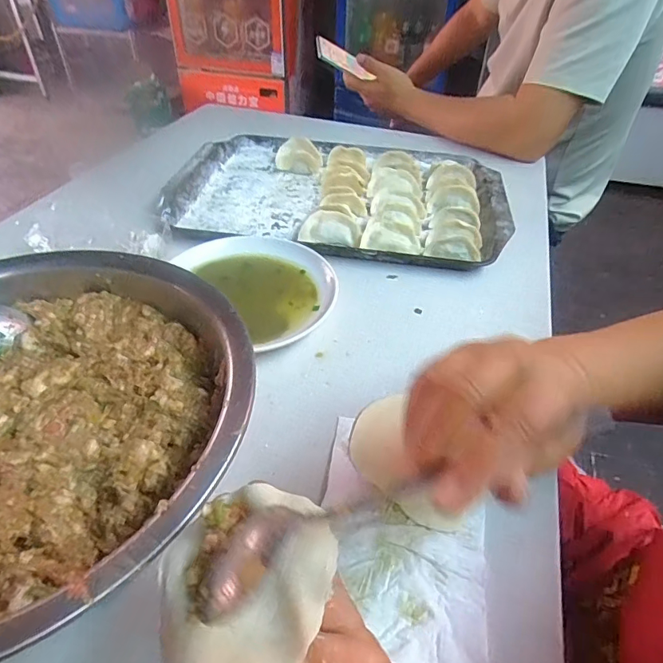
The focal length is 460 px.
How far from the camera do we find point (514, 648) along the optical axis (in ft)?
0.843

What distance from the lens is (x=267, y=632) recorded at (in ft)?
0.626

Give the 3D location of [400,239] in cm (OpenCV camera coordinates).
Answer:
(7.7, -10.2, 51.4)

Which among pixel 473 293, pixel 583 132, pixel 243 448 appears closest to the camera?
pixel 243 448

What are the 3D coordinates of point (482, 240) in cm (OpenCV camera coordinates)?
(17.2, -10.4, 52.6)

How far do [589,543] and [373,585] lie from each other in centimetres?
28.3

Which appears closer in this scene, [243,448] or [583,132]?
[243,448]

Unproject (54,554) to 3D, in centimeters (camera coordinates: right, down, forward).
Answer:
(-13.8, 11.1, 23.5)

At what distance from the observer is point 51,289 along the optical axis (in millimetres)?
332

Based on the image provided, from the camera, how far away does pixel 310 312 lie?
431mm

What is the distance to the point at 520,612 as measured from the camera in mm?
268

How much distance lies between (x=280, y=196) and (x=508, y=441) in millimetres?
492

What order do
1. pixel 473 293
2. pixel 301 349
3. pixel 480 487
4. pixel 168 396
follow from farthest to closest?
pixel 473 293 → pixel 301 349 → pixel 168 396 → pixel 480 487

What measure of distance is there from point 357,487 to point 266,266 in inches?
9.99

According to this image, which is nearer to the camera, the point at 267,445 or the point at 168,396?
the point at 168,396

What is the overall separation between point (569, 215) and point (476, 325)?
0.677 m

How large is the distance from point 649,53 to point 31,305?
2.895 feet

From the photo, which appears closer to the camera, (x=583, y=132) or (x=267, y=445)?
(x=267, y=445)

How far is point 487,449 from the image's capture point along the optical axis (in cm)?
19.1

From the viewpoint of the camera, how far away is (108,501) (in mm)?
256

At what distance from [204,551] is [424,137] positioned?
0.740m

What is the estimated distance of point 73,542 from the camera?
0.791 ft

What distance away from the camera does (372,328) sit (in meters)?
0.437
